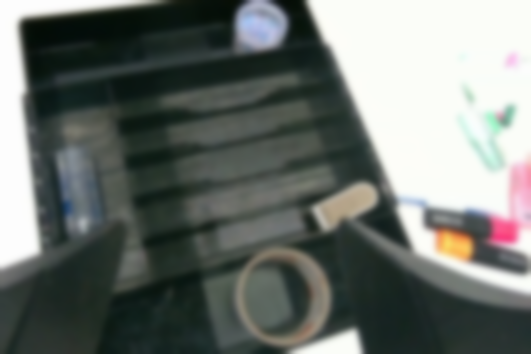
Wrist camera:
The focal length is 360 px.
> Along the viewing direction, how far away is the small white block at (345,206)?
35.6 centimetres
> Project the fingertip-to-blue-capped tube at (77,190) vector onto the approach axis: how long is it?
13.7 centimetres
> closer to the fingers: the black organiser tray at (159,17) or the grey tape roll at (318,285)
the grey tape roll
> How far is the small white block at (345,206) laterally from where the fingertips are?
right 10.9 centimetres
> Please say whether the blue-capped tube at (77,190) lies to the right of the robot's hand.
no
